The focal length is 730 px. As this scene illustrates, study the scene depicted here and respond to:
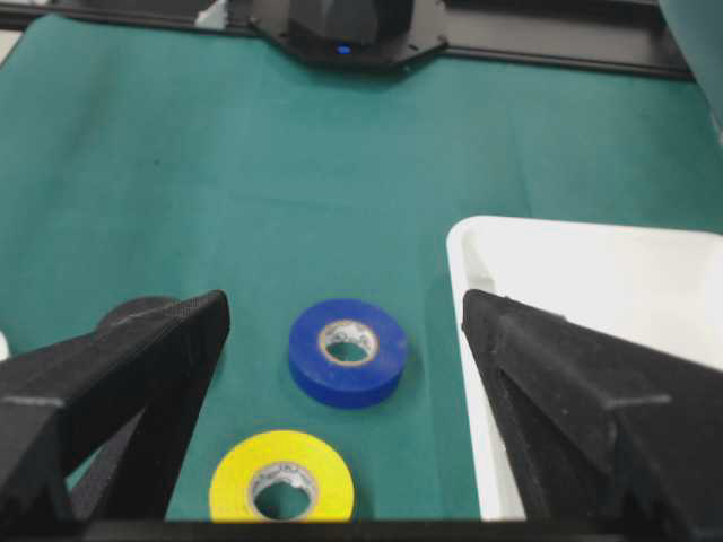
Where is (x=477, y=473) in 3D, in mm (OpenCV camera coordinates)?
(60, 96, 366)

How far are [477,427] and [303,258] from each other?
0.192 metres

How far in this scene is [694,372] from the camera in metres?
0.096

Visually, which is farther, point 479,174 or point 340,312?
point 479,174

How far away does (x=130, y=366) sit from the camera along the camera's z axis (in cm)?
10.5

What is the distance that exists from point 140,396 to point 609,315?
1.470 feet

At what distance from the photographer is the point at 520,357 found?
0.394 feet

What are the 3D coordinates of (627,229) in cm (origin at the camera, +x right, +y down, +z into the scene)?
(18.9, -3.6, 51.1)

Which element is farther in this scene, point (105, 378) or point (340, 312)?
point (340, 312)

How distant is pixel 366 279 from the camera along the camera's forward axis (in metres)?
0.506

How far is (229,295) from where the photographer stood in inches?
19.02

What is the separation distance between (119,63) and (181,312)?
599 millimetres

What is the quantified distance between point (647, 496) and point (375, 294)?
16.55 inches

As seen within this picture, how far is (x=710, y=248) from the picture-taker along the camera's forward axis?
1.687 feet

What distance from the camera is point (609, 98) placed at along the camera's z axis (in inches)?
28.16

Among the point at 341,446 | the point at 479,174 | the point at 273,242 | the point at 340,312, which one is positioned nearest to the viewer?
the point at 341,446

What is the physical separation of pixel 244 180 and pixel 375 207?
0.104 metres

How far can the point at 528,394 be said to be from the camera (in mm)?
118

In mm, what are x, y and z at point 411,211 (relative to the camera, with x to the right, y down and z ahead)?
(42, -54, 562)

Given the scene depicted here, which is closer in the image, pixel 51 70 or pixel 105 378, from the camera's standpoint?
pixel 105 378

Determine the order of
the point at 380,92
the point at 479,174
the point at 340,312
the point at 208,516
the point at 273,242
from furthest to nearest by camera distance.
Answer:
1. the point at 380,92
2. the point at 479,174
3. the point at 273,242
4. the point at 340,312
5. the point at 208,516

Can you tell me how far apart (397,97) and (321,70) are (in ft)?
0.261

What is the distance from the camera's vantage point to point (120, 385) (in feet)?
0.332
